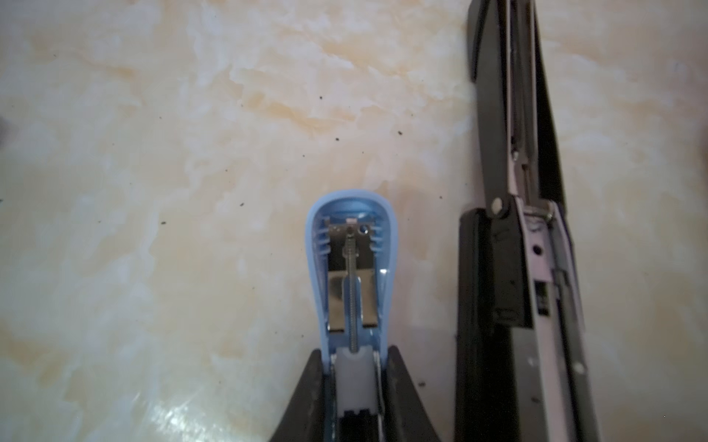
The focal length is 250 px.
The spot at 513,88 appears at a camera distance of 4.3 in.
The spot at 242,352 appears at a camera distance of 4.0 in.
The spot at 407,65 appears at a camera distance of 5.7 in.
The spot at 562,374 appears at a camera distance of 3.0 in.
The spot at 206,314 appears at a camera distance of 4.1 in.
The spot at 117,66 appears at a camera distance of 5.6 in.
